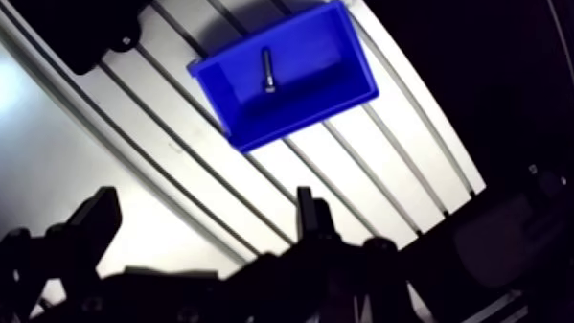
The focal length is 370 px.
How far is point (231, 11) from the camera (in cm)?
37.8
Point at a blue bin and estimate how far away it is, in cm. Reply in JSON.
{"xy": [325, 82], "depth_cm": 40.6}
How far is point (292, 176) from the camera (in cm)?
46.5
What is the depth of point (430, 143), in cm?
44.3
